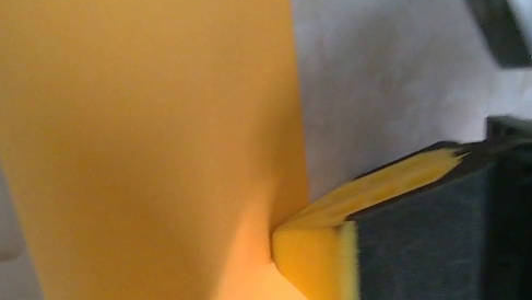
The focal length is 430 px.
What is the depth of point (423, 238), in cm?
10.8
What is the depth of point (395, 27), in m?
0.163
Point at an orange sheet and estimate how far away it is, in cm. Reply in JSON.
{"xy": [132, 64], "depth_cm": 10.6}
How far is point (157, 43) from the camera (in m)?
0.109
